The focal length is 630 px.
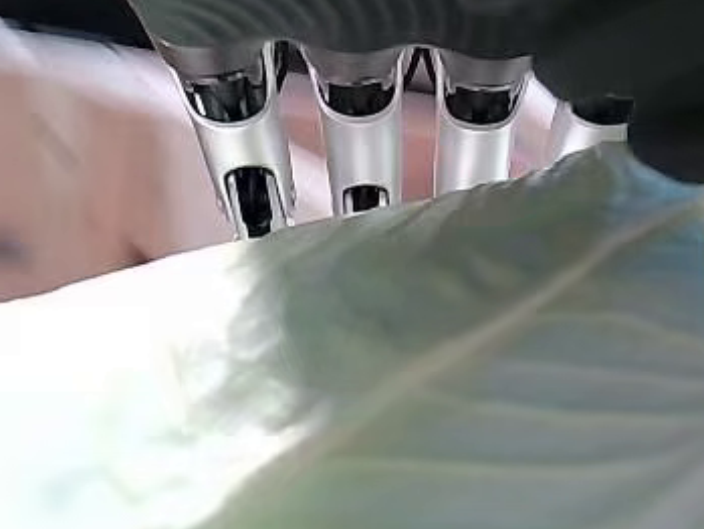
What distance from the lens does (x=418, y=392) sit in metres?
0.099

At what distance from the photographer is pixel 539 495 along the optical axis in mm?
89

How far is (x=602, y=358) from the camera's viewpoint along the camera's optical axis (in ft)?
0.330

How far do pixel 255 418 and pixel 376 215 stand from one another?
4.0cm

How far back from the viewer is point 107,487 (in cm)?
9.2

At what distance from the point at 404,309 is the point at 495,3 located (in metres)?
0.052

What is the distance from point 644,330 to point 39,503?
9.7cm

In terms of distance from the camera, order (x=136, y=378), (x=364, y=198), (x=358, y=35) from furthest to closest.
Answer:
1. (x=364, y=198)
2. (x=136, y=378)
3. (x=358, y=35)

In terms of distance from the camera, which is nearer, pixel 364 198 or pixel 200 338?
pixel 200 338

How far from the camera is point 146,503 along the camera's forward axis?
9.0 cm

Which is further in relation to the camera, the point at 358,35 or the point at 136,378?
the point at 136,378

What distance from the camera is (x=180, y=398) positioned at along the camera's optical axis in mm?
101

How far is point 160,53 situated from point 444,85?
45 millimetres

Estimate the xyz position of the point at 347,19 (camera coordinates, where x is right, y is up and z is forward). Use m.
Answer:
(0.000, 0.027, 0.077)

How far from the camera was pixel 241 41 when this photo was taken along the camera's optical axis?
0.083 metres

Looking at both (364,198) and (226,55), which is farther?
(364,198)

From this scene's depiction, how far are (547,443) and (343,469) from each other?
33 mm

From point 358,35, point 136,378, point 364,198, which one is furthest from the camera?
point 364,198

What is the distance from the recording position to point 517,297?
0.337 ft

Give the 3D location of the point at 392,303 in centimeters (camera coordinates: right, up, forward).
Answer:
(0.7, -0.7, 10.4)

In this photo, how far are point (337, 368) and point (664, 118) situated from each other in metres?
0.060

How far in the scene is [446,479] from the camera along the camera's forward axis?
0.300 feet

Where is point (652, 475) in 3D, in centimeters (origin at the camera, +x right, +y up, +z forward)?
(4.7, -3.2, 8.9)
